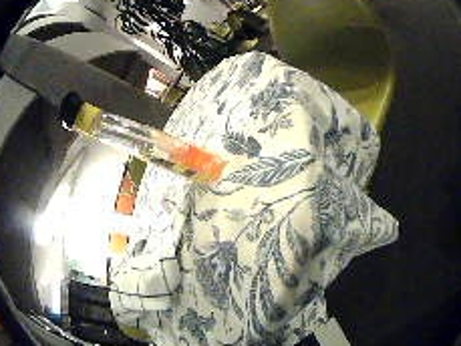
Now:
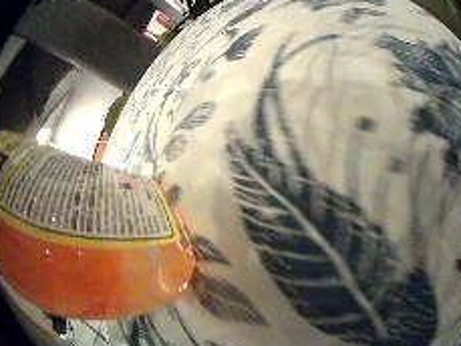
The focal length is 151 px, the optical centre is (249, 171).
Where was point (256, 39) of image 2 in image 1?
[225, 105]
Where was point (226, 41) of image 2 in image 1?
[216, 106]
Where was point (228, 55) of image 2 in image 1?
[217, 112]
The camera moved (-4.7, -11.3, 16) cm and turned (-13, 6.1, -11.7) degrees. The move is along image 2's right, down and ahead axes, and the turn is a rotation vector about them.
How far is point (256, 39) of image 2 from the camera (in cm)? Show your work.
Match in image 1: (225, 105)
Lens distortion: too large to triangulate
Depth by eye ≈ 7.9 cm
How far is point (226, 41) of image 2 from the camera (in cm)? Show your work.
Match in image 1: (216, 106)
Lens distortion: too large to triangulate
Depth by eye ≈ 10.3 cm
